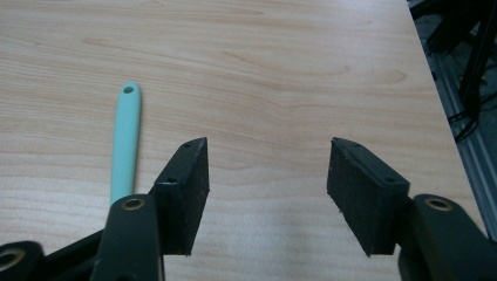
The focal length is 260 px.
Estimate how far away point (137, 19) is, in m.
0.225
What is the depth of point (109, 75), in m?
0.190
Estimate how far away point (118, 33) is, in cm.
21.4
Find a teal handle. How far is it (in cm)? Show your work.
Location: (126, 141)
Edge pixels: (112, 142), (137, 144)
Size in pixels = sqrt((137 - 112)**2 + (144 - 142)**2) = 25 px
Actual size ~ 1.5 cm
Distance = focal length * actual size / size in pixels = 260 * 1.5 / 25 = 15.6 cm
